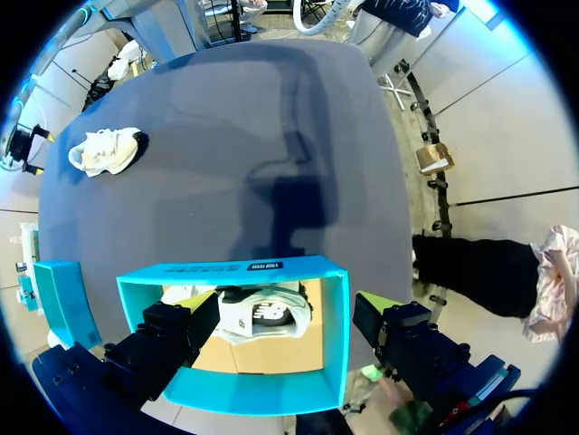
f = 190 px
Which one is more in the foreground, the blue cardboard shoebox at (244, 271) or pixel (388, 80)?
The blue cardboard shoebox at (244, 271)
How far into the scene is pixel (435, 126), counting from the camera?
Approx. 1181 millimeters
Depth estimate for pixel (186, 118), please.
Approx. 371 millimeters
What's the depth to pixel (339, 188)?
Approx. 387 millimeters
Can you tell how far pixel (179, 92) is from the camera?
Approx. 371 millimeters
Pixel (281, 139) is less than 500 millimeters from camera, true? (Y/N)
Y
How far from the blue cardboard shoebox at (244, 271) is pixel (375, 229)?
Approx. 288 millimeters
